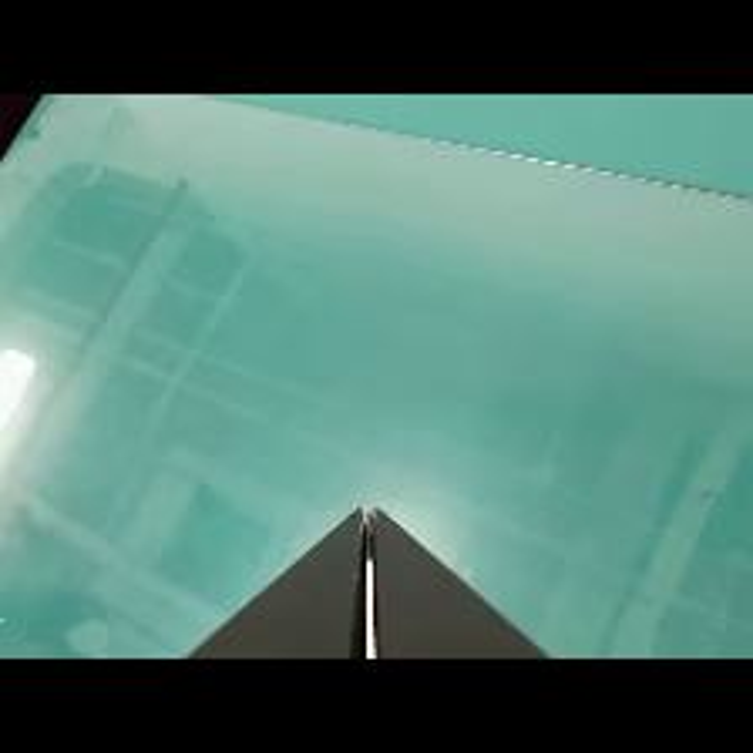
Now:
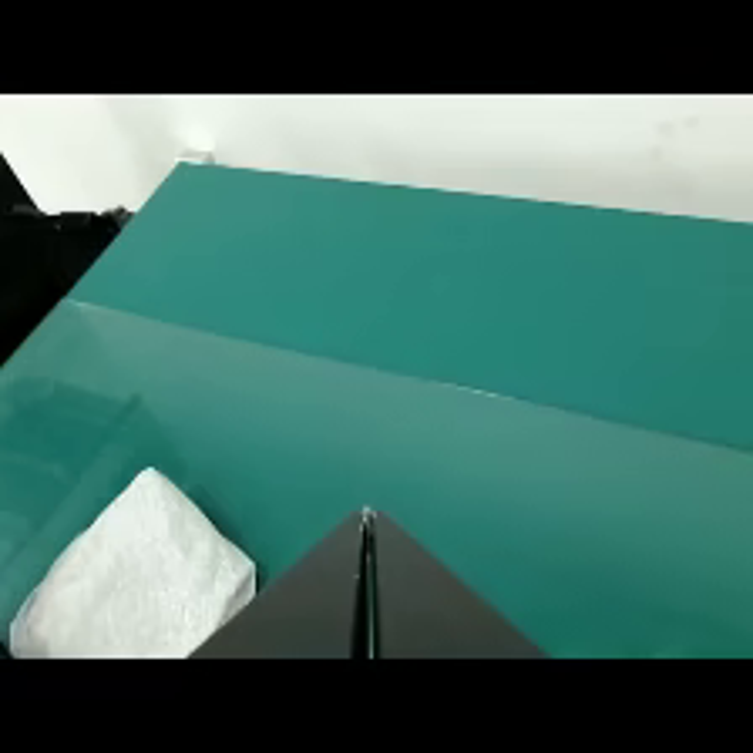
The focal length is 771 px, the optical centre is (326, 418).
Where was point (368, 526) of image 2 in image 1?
on the gripper
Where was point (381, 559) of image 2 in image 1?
on the gripper
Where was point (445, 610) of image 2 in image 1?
on the gripper
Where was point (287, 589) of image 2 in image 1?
on the gripper
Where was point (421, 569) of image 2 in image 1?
on the gripper
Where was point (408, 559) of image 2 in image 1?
on the gripper
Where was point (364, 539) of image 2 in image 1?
on the gripper
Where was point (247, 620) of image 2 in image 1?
on the gripper
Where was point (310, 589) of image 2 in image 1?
on the gripper
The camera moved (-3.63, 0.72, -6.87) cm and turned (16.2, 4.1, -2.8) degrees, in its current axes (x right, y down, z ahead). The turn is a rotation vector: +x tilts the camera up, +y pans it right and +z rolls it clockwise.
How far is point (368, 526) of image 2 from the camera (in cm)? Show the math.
Same point in image 1: it moves with the camera, so can't triangulate
Depth ≈ 15.6 cm
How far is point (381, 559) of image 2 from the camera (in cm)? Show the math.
Same point in image 1: it moves with the camera, so can't triangulate
Depth ≈ 13.9 cm
